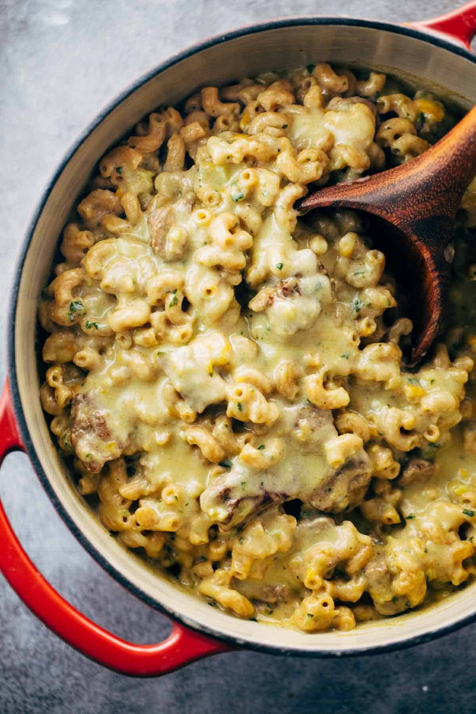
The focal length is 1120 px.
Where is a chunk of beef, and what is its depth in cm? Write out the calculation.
Pixel: (240, 496)
Endpoints: (201, 508), (290, 484)
Size in pixels = √((290 - 201)² + (508 - 484)²) = 92 px
True size ≈ 4.1 cm
Depth = focal length × true size / size in pixels = 1120 × 4.1 / 92 = 49.9 cm
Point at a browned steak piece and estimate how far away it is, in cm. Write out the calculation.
Pixel: (93, 434)
Endpoints: (78, 394), (103, 465)
Size in pixels = √((103 - 78)² + (465 - 394)²) = 75 px
True size ≈ 3.4 cm
Depth = focal length × true size / size in pixels = 1120 × 3.4 / 75 = 50.8 cm
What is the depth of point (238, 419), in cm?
50.2
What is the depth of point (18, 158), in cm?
61.0
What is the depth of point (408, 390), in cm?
51.2
